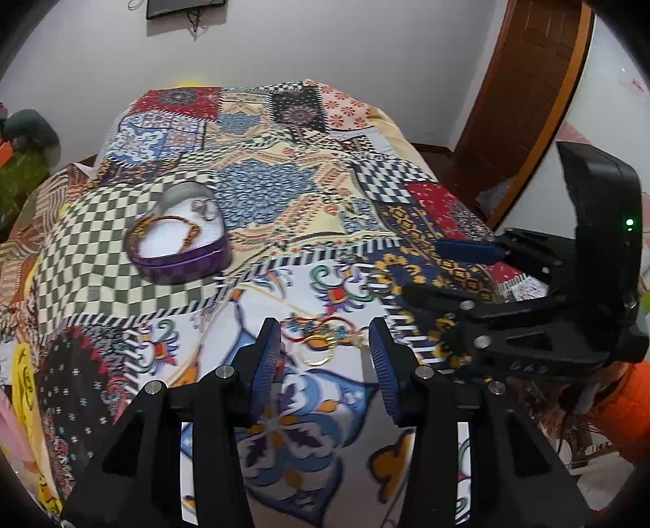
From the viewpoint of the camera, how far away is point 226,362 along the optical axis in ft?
0.423

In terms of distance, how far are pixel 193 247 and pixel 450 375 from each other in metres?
0.209

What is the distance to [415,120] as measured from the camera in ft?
5.362

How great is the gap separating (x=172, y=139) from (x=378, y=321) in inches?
20.42

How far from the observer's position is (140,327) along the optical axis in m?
0.153

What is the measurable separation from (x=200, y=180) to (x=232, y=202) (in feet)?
0.166

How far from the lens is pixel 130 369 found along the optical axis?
0.126 metres

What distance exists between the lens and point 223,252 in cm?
18.8

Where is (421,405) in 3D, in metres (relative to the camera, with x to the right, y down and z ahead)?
(0.031, 0.046, 0.066)

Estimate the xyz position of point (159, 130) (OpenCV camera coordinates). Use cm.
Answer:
(-35.1, -27.8, 38.6)

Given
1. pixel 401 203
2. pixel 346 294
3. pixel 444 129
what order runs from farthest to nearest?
1. pixel 444 129
2. pixel 401 203
3. pixel 346 294

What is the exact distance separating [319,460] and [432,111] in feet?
7.080

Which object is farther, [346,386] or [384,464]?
[346,386]

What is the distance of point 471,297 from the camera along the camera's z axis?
0.123 metres

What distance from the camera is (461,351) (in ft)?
0.455

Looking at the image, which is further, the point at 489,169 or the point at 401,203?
the point at 489,169

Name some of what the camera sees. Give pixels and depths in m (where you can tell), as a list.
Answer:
- purple heart-shaped tin [179,240]: 0.186 m
- wooden door [528,94]

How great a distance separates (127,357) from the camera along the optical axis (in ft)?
0.430
